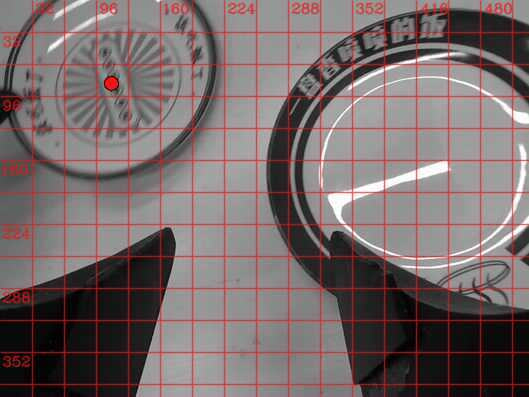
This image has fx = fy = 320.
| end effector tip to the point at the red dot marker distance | 10.6 inches. |
